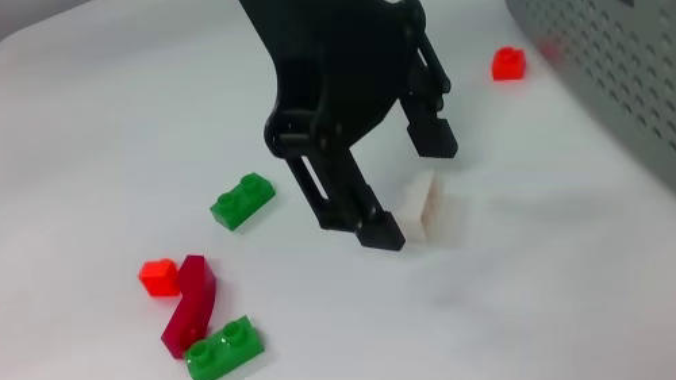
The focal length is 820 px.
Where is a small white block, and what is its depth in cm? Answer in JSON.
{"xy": [422, 196], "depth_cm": 37.1}
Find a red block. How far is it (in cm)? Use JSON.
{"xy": [188, 325], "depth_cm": 35.7}
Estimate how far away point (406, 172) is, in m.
0.410
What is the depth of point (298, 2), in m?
0.281
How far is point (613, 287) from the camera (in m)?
0.322
